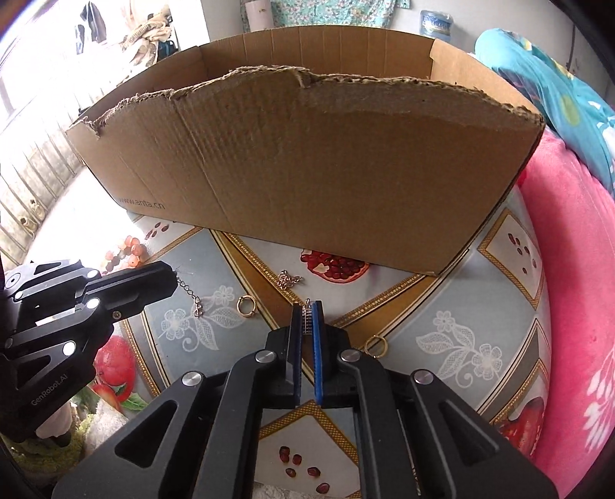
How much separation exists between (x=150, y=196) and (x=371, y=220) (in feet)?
0.516

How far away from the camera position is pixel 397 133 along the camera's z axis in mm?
65

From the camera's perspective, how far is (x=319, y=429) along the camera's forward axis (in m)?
0.096

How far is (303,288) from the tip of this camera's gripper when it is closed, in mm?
19

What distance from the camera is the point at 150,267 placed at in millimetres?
108

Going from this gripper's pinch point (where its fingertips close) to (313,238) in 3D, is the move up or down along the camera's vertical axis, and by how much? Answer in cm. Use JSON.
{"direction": "up", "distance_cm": 4.5}

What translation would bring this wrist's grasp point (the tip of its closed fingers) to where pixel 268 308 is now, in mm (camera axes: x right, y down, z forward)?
(-22, -5, 4)

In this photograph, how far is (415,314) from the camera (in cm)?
12.3

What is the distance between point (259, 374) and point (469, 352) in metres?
0.116

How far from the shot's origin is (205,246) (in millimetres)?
160

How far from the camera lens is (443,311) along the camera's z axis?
120 mm

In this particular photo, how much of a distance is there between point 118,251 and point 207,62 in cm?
27.0

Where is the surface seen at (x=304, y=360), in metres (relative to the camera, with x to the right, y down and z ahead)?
(0.000, 0.057, 0.117)

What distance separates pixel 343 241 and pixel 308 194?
0.038m

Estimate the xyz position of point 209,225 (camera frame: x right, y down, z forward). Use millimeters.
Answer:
(-69, -21, 163)

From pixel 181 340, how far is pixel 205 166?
103 mm

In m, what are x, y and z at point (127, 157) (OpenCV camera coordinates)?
(-0.115, -0.063, 0.112)

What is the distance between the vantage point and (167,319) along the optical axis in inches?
5.23

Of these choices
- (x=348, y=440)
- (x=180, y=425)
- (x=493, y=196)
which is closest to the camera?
(x=180, y=425)

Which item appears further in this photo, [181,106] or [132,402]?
[132,402]

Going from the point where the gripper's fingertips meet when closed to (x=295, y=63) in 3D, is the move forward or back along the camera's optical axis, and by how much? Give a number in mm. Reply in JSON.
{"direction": "forward", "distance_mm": 85}

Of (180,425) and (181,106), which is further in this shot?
(181,106)

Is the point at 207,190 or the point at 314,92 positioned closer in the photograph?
the point at 314,92

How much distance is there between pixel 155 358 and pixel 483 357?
0.200 metres

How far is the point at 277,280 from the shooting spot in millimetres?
142

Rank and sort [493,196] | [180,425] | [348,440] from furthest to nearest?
1. [348,440]
2. [493,196]
3. [180,425]

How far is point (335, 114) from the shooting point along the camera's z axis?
6.6 centimetres
